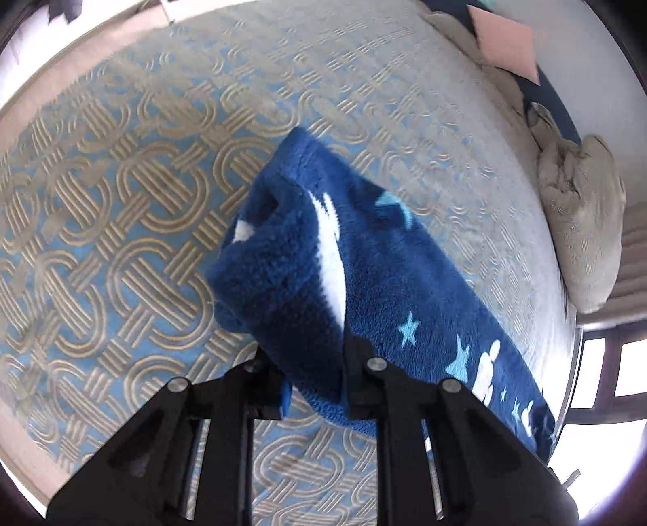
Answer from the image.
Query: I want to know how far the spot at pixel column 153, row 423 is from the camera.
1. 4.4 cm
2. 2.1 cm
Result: 1. 4.4 cm
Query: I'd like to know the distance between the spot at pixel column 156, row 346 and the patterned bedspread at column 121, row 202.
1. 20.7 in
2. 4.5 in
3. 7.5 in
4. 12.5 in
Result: 2. 4.5 in
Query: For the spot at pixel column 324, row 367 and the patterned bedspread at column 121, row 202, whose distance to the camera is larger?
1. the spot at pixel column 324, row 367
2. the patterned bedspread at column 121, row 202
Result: 2. the patterned bedspread at column 121, row 202
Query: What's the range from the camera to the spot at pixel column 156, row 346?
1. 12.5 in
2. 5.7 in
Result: 2. 5.7 in
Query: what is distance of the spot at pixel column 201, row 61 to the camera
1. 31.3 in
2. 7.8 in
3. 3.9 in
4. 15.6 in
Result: 2. 7.8 in
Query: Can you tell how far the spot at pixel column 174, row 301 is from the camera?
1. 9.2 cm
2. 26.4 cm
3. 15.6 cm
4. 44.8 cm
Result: 3. 15.6 cm
